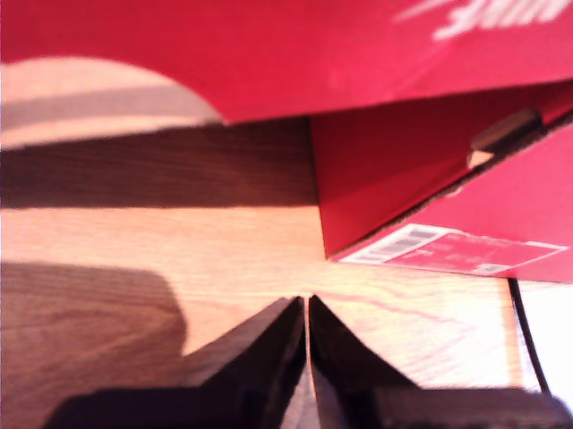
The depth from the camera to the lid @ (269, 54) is 6.2 centimeters.
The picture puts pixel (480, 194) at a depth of 11.8 centimeters.
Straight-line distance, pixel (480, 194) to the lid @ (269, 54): 8.2 centimeters.
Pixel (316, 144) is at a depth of 19.2 centimeters.
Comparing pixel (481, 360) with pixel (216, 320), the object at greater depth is pixel (481, 360).
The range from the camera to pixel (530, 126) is 9.5 centimeters.
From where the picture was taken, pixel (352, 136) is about 16.2 centimeters away.
